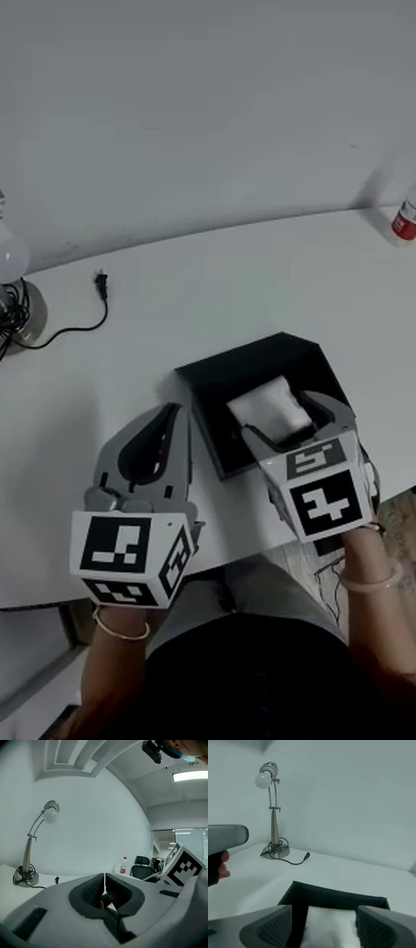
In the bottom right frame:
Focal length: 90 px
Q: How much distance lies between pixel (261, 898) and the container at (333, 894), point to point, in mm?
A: 227
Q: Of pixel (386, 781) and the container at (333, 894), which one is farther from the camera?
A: pixel (386, 781)
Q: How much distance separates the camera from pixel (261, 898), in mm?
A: 250
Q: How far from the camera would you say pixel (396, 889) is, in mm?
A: 263
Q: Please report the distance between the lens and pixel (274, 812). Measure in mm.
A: 458
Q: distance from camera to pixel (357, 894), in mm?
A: 154
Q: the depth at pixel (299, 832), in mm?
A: 595
